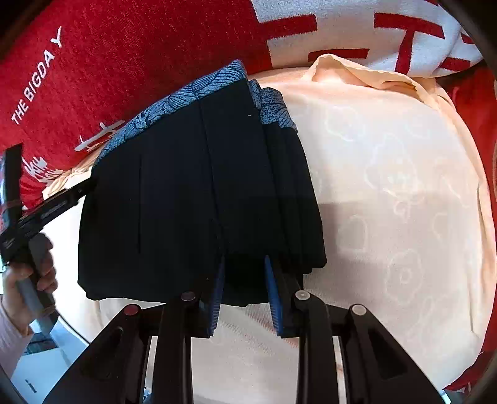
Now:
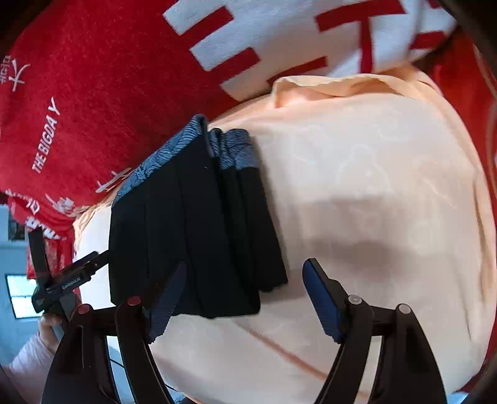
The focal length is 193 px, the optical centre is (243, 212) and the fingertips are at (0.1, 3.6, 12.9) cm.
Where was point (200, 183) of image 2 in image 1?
[239, 130]
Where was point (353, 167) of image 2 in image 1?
[385, 152]
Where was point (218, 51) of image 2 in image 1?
[280, 7]
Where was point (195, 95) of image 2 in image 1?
[235, 45]
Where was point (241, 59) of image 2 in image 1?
[299, 22]
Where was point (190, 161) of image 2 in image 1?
[226, 106]
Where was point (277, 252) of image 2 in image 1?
[319, 226]
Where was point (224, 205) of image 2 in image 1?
[270, 160]
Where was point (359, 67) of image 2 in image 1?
[394, 67]
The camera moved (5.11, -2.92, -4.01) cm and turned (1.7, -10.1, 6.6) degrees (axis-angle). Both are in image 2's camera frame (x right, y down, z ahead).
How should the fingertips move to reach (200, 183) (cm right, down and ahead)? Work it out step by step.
In image 1: (239, 130)
Lens distortion: small
Without the rotation = (239, 130) rotated by (-1.7, 10.1, -6.6) degrees = (264, 135)
Parallax in x = 264 - 200 = 64 px
Pixels from centre = 264 - 243 = 21 px
Depth = (focal length · move right - pixels from centre · move ahead) / parallax = (193 · 5.11 - 21 · (-4.01)) / 64 = (986.23 - (-84.21)) / 64 = 1070.44 / 64 = 16.7 cm
Right of the camera ≈ -3.9 cm
Down from the camera ≈ -2.6 cm
Offset = (right, down, depth) - fingertips = (-3.9, -2.6, 16.7) - (0.1, 3.6, 12.9) = (-4.0, -6.2, 3.8) cm
Between the fingers? no
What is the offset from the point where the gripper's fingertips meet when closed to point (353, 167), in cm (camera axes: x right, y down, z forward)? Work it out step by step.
In image 1: (385, 152)
Lens distortion: too large to triangulate
Estimated depth ≈ 15.9 cm
Right of the camera ≈ 10.5 cm
Down from the camera ≈ -4.3 cm
Offset = (right, down, depth) - fingertips = (10.5, -4.3, 15.9) - (0.1, 3.6, 12.9) = (10.4, -7.9, 3.0) cm
Between the fingers? no
